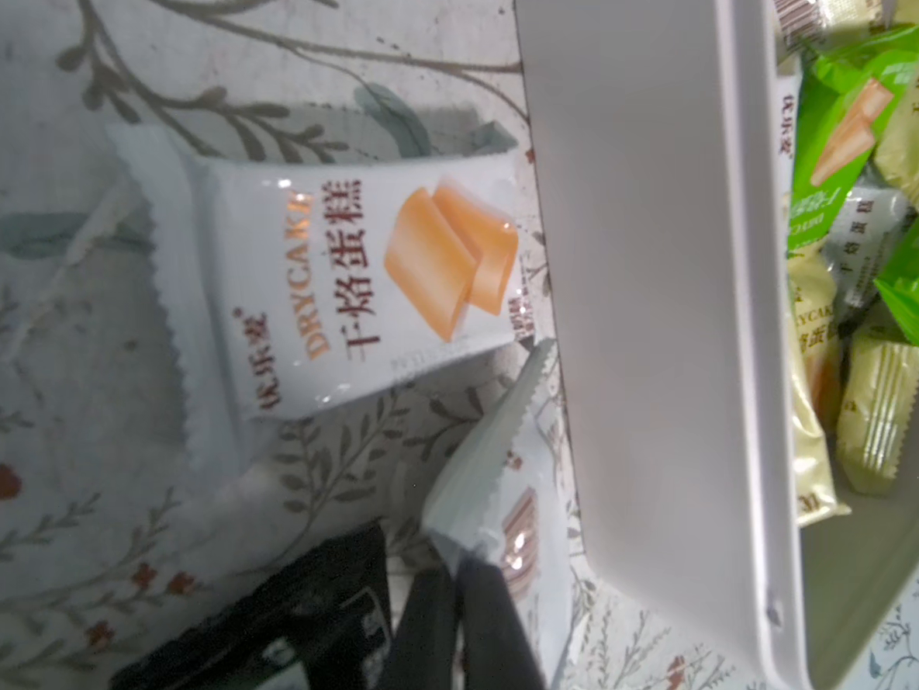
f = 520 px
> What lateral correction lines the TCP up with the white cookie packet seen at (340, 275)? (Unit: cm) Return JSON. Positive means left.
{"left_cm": 2}
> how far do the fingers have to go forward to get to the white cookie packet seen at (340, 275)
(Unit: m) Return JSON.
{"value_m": 0.02}
